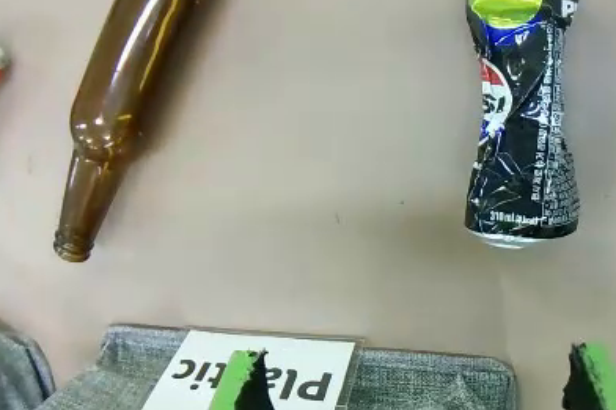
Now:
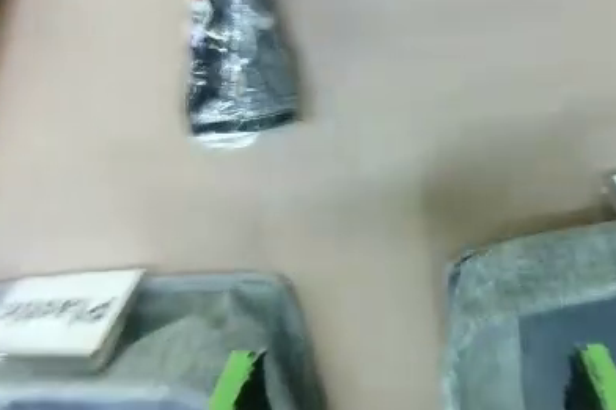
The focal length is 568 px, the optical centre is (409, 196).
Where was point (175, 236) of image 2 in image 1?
[396, 313]
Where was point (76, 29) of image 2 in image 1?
[304, 72]
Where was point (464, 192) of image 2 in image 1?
out of view
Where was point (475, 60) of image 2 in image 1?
out of view
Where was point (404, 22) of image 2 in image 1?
out of view
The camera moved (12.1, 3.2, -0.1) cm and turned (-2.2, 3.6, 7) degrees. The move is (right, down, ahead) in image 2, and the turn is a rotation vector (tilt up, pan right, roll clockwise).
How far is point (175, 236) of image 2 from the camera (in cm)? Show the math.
Same point in image 1: (396, 313)
Lens distortion: too large to triangulate
Depth by eye ≈ 32.3 cm
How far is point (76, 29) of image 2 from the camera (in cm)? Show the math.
Same point in image 1: (304, 72)
Lens distortion: too large to triangulate
Depth by eye ≈ 30.0 cm
